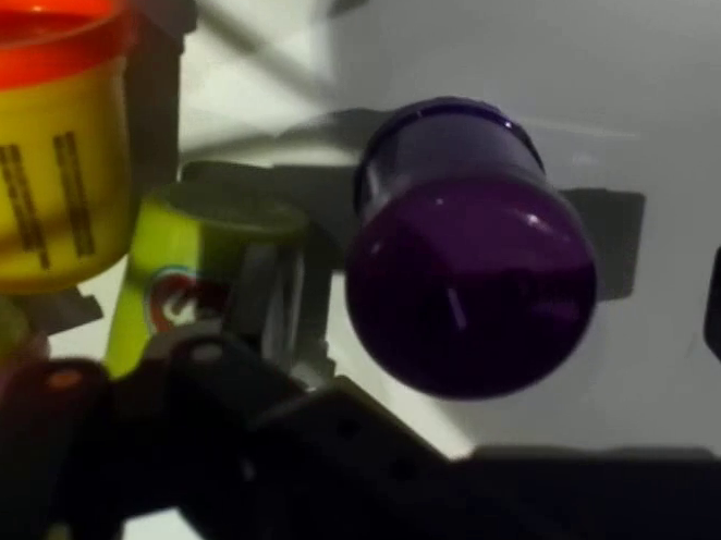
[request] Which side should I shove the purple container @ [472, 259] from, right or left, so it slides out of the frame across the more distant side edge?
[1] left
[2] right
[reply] [2] right
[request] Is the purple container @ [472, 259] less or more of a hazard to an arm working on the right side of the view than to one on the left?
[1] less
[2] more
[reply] [2] more
